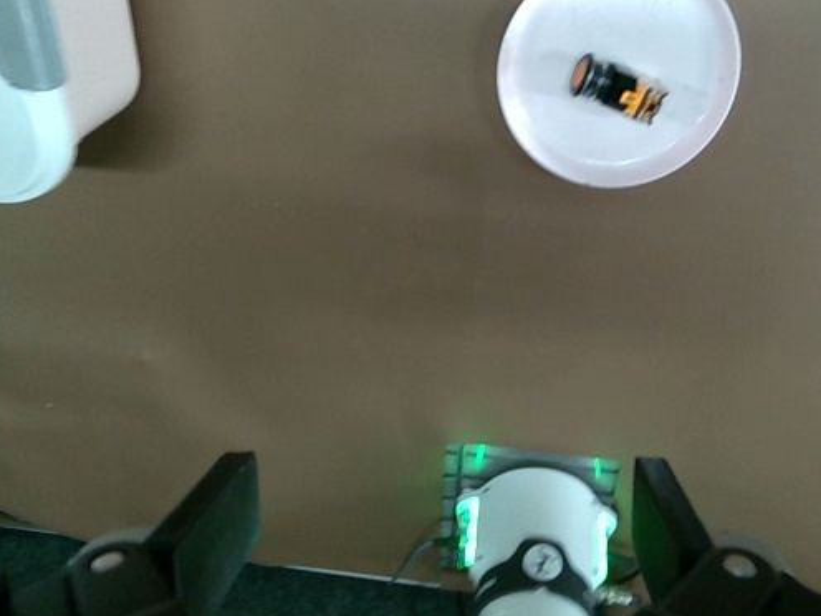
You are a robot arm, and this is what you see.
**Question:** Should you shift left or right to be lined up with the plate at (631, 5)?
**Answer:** right

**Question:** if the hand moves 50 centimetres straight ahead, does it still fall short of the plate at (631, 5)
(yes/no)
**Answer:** no

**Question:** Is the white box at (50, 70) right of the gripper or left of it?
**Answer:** left

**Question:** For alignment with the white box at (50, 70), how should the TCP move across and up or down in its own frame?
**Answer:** left 0.259 metres / up 0.137 metres

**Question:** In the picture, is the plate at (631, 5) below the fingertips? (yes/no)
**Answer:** no

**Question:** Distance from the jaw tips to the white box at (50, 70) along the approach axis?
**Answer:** around 0.245 metres

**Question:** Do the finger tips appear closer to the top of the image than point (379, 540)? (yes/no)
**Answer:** yes

